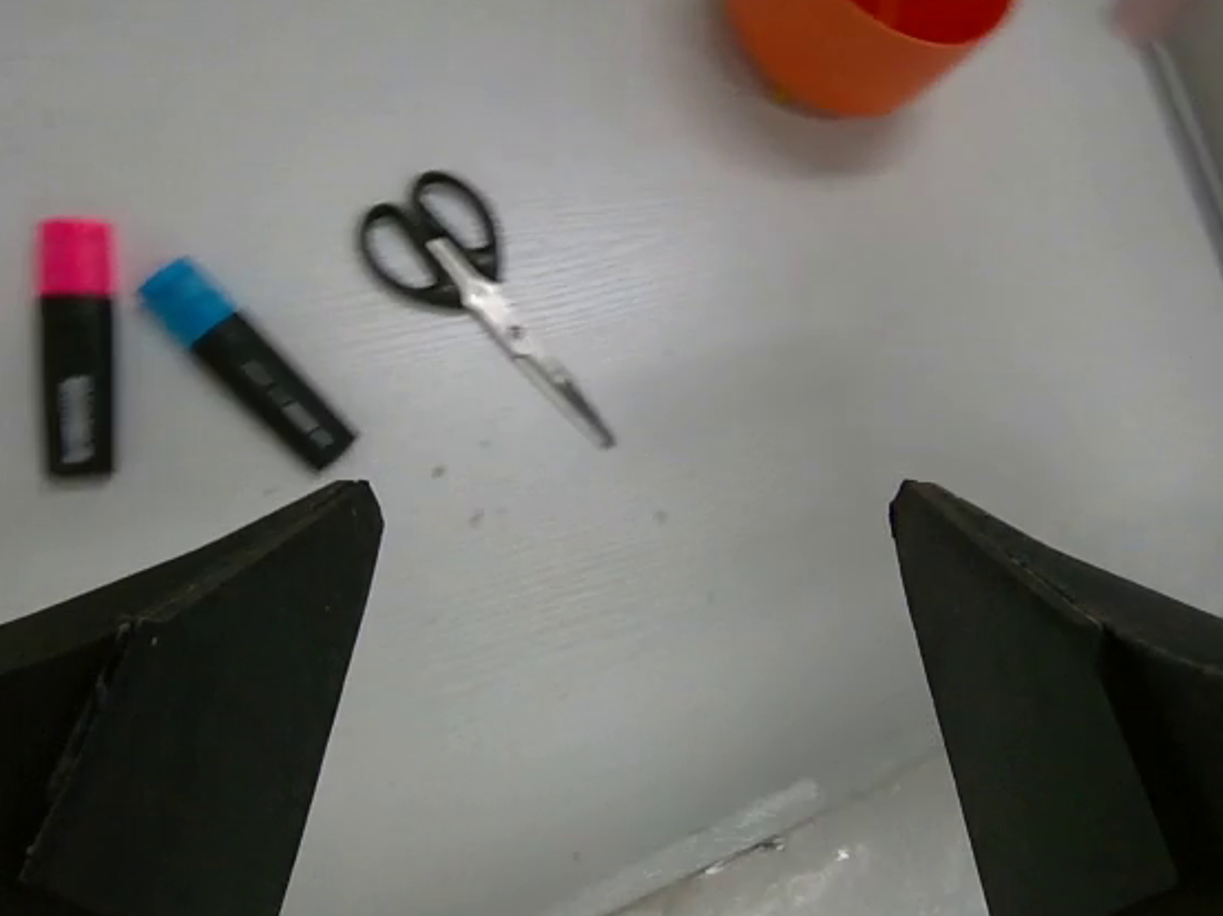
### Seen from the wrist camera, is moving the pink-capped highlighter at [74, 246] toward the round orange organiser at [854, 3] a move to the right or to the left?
Right.

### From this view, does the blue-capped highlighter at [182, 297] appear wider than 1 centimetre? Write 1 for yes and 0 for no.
1

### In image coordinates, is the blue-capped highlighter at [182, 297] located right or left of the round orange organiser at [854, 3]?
Left.

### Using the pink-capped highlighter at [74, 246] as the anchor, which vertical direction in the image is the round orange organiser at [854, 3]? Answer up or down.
Up.

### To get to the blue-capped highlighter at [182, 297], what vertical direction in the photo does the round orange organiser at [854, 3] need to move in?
Down.

